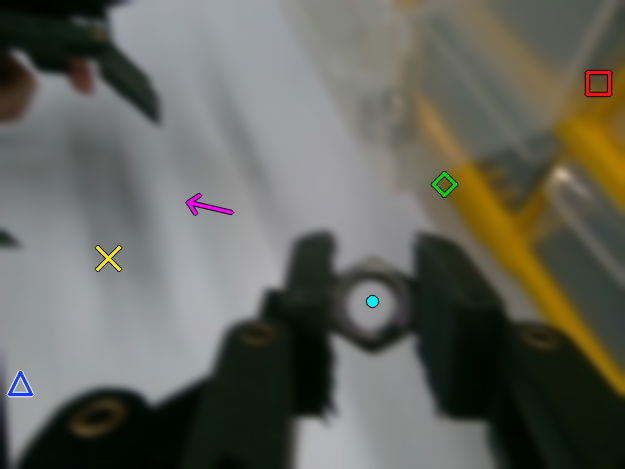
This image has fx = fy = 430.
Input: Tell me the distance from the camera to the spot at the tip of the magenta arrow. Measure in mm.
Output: 310 millimeters
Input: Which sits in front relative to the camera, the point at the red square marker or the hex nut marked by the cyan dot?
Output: the point at the red square marker
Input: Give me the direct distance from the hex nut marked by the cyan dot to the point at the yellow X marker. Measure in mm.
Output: 182 millimeters
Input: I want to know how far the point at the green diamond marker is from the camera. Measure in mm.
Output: 291 millimeters
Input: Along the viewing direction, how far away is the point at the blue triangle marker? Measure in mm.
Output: 265 millimeters
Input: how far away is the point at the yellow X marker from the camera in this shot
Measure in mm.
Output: 296 millimeters
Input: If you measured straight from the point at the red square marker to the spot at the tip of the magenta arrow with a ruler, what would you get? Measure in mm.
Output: 254 millimeters
